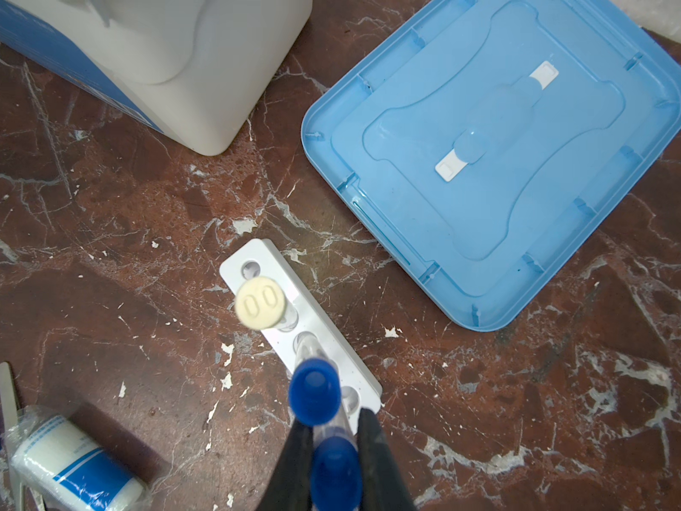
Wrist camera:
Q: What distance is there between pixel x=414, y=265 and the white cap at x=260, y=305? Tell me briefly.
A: Roughly 18.9 cm.
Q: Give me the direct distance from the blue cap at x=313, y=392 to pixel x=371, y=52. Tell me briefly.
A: 29.1 cm or so.
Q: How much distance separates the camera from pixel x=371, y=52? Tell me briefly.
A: About 27.4 cm from the camera.
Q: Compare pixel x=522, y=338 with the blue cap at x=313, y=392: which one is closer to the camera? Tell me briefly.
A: Pretty sure it's the blue cap at x=313, y=392.
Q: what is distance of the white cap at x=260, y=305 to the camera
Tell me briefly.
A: About 8.6 cm from the camera.
